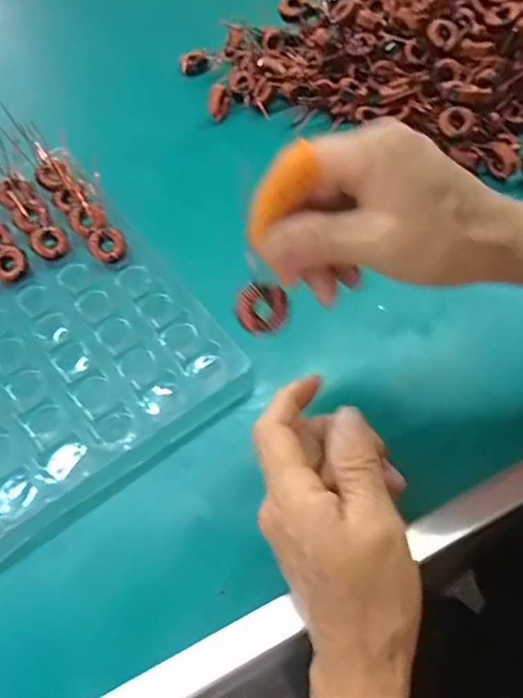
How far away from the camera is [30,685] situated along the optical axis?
0.28 metres

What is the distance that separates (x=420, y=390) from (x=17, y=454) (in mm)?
266

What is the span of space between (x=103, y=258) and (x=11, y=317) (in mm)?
78

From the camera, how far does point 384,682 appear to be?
9.11 inches

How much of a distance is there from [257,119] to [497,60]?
202mm

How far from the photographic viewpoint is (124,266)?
409 mm

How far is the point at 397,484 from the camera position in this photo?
0.29 m

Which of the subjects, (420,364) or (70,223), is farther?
(70,223)

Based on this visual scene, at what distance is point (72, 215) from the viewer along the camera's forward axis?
43.1cm

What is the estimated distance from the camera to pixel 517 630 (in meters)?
0.42

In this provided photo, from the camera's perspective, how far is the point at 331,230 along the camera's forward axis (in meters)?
0.25

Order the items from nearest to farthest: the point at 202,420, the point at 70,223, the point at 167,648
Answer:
the point at 167,648 < the point at 202,420 < the point at 70,223

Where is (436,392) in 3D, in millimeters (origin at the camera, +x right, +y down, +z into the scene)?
(121, 30, 377)

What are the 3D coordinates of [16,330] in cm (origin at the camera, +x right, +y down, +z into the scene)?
(-17.4, -1.3, 38.7)

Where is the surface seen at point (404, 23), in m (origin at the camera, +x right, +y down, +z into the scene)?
(0.126, -0.286, 0.479)

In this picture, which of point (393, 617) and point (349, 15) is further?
point (349, 15)

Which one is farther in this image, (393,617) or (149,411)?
(149,411)

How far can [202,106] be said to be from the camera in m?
0.52

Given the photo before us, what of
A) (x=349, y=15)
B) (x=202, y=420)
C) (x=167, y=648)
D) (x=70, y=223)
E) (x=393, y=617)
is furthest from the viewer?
(x=349, y=15)

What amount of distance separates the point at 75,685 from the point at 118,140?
0.44 meters

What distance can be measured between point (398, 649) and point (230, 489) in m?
0.13

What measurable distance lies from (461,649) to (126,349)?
13.71 inches

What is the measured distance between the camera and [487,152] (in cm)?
42.9
